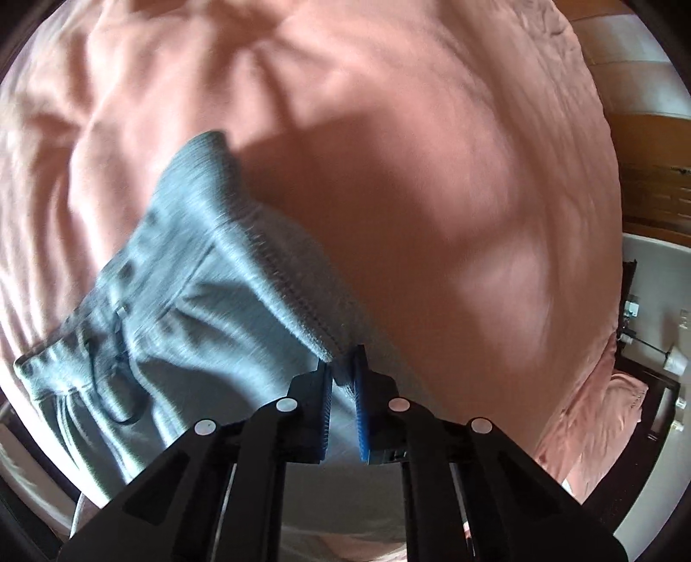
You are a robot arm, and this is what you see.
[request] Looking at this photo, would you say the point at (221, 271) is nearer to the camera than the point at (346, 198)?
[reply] Yep
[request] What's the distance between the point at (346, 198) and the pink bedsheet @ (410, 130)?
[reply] 2.5 inches
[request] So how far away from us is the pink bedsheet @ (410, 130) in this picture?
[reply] 5.9 inches
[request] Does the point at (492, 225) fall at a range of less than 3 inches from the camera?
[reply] Nope
